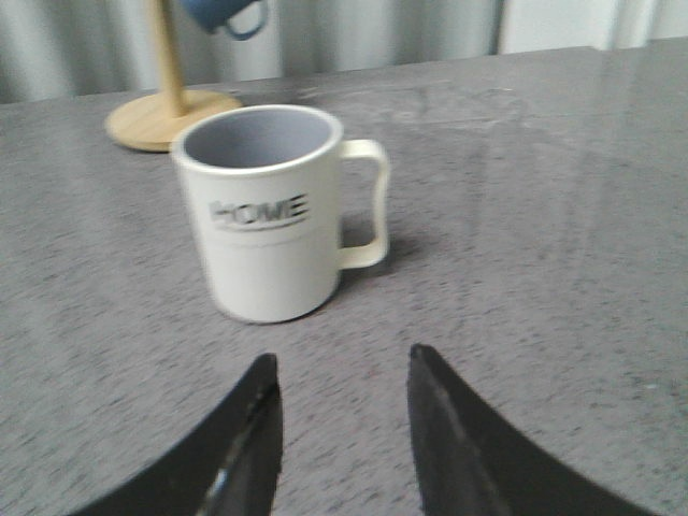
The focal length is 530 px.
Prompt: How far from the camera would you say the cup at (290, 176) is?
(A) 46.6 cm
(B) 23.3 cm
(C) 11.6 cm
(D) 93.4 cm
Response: B

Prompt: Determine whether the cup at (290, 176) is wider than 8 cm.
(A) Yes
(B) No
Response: A

